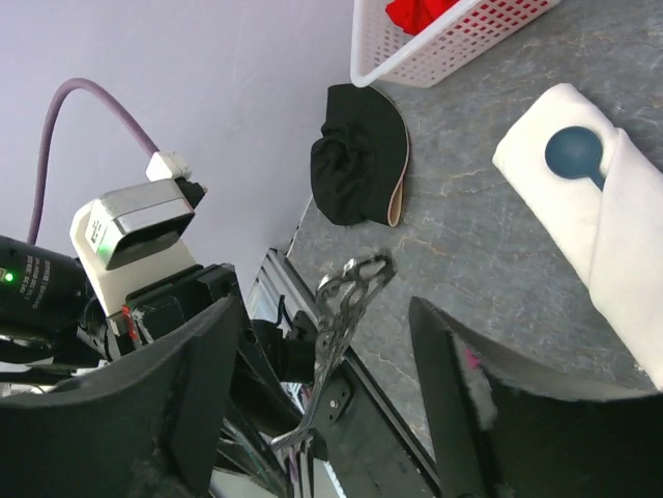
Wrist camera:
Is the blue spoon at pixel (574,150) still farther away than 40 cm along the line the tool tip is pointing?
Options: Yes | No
No
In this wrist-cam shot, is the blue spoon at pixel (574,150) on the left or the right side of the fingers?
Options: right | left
right
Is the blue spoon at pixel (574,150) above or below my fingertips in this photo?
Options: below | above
above
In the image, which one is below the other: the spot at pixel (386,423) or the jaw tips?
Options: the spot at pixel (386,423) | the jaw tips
the spot at pixel (386,423)
